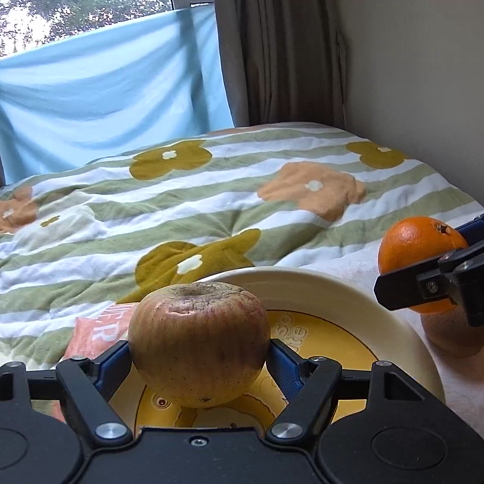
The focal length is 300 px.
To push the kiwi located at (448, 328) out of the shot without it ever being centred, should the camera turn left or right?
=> left
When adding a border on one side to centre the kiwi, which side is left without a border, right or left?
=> left
